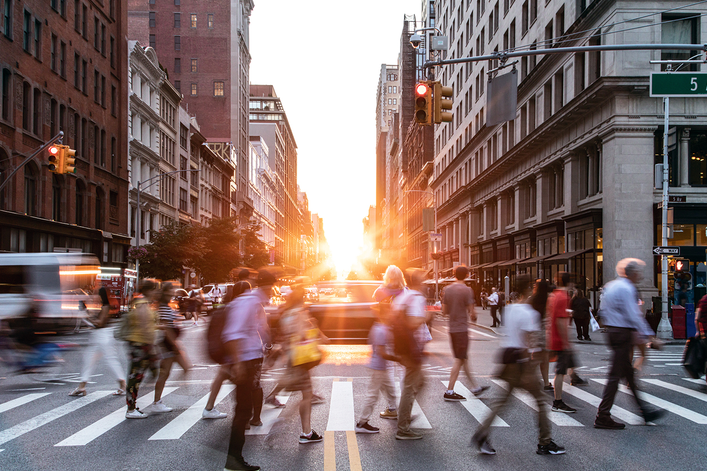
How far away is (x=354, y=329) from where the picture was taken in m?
15.5

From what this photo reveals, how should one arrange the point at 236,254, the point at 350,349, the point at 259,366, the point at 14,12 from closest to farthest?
the point at 259,366
the point at 350,349
the point at 14,12
the point at 236,254

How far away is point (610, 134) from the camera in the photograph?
25683mm

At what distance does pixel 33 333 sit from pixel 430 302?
1917 centimetres

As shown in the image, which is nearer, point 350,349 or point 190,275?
point 350,349

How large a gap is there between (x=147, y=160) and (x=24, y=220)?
61.1 ft

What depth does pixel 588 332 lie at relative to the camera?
71.5 feet

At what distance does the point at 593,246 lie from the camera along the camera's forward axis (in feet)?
89.3

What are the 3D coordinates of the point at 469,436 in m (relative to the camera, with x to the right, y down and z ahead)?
(1.47, 2.54, 7.38)

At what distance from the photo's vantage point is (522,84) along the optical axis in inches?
1464

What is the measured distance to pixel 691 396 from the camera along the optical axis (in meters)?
10.1

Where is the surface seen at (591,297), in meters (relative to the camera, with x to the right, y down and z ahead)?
(11.30, 2.92, 27.65)

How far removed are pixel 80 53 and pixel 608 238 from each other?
34.0m

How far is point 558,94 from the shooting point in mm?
32096

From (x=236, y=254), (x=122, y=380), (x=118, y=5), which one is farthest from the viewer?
(x=236, y=254)

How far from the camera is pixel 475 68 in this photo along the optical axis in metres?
50.2

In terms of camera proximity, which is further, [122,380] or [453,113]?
[453,113]

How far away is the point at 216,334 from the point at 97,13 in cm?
4221

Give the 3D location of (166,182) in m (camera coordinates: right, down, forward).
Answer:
(-16.80, -4.80, 52.41)

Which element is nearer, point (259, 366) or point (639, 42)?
point (259, 366)

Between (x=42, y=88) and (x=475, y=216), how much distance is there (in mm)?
35625

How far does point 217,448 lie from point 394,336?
8.11 ft

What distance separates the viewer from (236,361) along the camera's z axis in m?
6.06
